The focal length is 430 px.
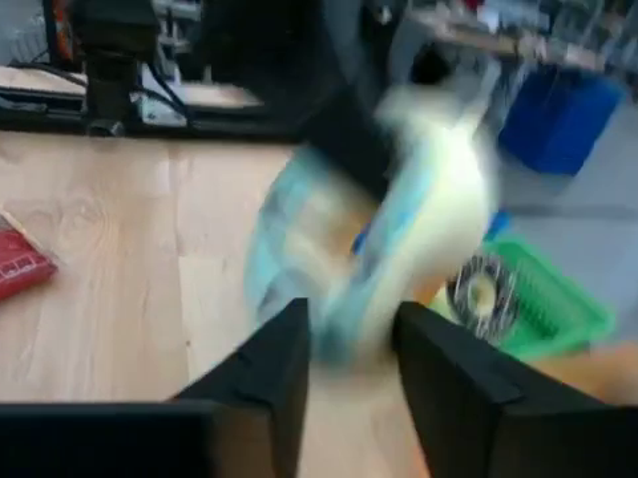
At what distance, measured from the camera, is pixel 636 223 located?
8.712 ft

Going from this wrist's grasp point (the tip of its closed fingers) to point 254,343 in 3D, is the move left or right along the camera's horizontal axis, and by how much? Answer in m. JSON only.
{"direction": "left", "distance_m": 0.020}

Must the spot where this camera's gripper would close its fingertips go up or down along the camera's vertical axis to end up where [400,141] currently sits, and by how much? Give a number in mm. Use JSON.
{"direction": "up", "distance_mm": 47}

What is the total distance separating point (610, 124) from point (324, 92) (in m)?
5.324

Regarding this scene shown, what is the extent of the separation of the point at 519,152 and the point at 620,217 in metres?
0.758

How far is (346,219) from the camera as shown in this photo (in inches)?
4.95

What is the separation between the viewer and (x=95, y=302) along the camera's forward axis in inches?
11.94

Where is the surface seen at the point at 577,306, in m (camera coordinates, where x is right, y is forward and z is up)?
(0.209, 0.350, -0.054)

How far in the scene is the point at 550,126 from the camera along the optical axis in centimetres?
280.3

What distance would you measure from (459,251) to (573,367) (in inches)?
9.23

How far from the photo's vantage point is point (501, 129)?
315.8 centimetres

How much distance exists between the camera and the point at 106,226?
36.8 centimetres

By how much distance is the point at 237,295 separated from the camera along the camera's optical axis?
341 millimetres

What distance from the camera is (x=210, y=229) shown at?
0.397 meters

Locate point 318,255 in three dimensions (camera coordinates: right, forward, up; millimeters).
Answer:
(0, 124, -5)

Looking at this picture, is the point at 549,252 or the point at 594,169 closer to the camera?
the point at 549,252

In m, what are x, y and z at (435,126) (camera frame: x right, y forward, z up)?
(0.032, 0.119, 0.031)

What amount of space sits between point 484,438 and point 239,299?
0.949 feet

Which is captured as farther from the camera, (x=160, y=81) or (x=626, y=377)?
(x=160, y=81)

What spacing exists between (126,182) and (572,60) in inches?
109.53

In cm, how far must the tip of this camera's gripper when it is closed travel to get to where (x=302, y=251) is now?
2.5

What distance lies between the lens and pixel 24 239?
315 millimetres

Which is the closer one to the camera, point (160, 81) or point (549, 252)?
point (160, 81)

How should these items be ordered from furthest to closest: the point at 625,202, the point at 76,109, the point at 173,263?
the point at 625,202 → the point at 76,109 → the point at 173,263

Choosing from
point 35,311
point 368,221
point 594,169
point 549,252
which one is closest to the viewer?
point 368,221

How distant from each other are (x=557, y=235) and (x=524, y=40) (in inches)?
41.81

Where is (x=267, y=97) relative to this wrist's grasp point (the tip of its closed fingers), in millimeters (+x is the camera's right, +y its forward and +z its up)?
(-24, 28, 65)
